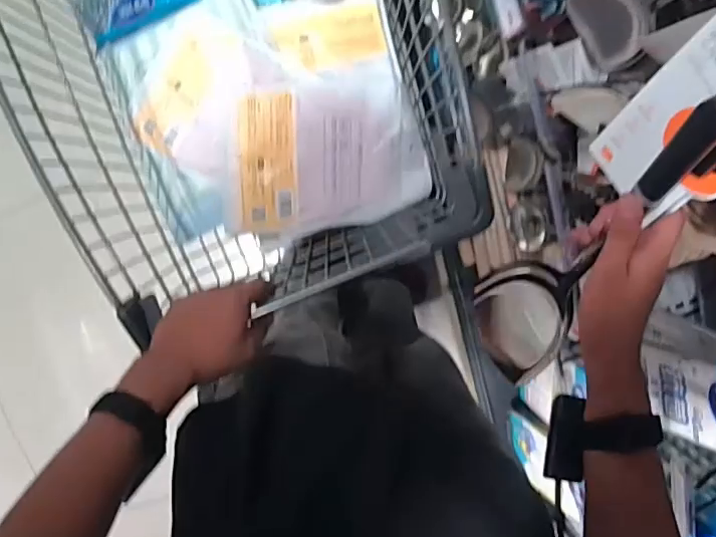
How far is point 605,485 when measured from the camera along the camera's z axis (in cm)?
40.1

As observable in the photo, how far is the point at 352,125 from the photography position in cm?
73.4

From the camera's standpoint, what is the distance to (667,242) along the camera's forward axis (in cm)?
40.4

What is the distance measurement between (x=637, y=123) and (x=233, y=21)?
513mm

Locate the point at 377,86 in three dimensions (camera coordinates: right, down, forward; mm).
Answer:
(19, -226, 742)

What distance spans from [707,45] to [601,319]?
0.205 meters

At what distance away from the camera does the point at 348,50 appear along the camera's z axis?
746mm

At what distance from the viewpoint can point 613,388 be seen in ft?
1.348

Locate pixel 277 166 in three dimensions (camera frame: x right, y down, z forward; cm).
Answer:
(-9.8, -12.3, 73.4)

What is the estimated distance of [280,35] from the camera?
738mm

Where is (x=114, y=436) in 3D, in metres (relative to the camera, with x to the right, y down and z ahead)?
(-0.184, 0.117, 0.420)

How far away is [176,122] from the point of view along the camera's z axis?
0.730m

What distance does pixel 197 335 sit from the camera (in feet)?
1.666

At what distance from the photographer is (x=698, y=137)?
341 millimetres
